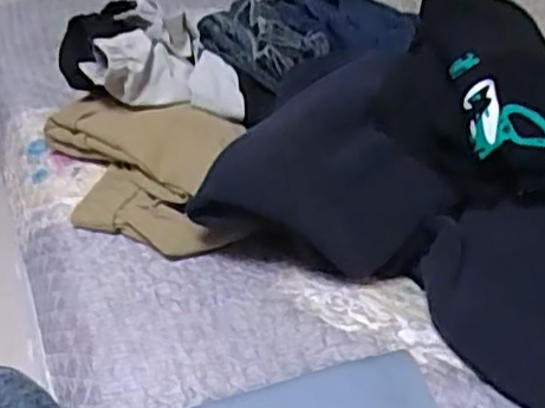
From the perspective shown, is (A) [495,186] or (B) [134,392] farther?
(A) [495,186]

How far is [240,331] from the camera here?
0.629 metres

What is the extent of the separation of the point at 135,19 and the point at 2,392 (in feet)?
1.539

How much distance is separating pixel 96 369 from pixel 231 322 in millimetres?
123

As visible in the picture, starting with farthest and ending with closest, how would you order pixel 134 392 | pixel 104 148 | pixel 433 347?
pixel 104 148 > pixel 433 347 > pixel 134 392

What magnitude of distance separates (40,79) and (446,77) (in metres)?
0.541

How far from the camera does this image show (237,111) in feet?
2.653

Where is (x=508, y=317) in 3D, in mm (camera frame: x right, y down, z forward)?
(186, 93, 615)

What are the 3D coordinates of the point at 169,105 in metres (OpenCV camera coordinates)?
(-0.113, -0.105, 0.806)

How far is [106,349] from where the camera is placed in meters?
0.606

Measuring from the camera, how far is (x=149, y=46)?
31.65 inches

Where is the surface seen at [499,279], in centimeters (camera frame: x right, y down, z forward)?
(18.7, 6.5, 64.5)

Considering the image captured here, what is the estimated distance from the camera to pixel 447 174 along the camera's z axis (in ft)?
2.285

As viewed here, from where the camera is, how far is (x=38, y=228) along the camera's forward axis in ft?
2.503

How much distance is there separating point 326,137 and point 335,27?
231 millimetres

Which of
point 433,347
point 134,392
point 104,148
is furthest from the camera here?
point 104,148

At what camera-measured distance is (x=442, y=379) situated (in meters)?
0.622

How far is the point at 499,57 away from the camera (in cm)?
71.5

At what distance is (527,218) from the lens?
0.678 meters

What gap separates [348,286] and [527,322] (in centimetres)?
16.0

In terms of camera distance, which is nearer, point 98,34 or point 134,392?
point 134,392

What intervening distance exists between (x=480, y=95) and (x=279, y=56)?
26.6 centimetres
